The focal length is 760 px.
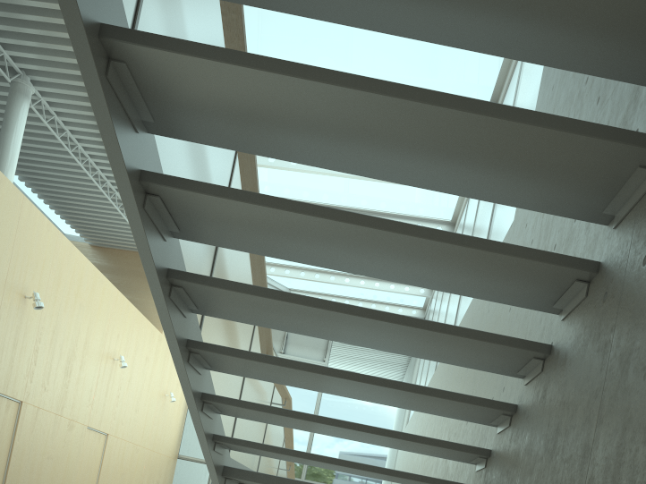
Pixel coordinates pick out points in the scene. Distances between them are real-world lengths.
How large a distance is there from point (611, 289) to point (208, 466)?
2.90 meters

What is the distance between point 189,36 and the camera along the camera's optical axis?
315 cm

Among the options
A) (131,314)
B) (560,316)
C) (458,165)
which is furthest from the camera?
(131,314)

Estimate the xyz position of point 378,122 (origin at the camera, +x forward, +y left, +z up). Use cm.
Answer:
(234, -16, 31)

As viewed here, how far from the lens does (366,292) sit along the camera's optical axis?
16756 millimetres

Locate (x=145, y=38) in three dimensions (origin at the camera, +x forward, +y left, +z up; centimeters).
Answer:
(229, 45, 49)

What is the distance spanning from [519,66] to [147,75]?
5.77 m

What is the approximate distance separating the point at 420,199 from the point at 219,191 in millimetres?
9297

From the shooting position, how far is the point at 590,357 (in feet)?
7.65

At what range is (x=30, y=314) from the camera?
9.09 meters

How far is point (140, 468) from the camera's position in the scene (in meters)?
13.7

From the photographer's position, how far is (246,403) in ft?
12.7

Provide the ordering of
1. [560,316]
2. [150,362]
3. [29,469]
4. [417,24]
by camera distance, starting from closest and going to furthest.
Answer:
[417,24]
[560,316]
[29,469]
[150,362]

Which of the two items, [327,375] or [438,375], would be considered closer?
[327,375]

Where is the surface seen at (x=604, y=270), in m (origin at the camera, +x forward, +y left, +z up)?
(2.46, -0.88, -0.08)

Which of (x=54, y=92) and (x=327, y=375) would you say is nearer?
(x=327, y=375)

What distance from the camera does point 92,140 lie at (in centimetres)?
1052

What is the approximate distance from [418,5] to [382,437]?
2.26m

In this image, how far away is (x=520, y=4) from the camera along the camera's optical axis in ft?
6.70

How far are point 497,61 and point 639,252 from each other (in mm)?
6573

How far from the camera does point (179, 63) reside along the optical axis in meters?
2.32

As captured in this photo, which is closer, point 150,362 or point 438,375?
point 438,375

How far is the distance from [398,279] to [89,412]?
30.0 ft
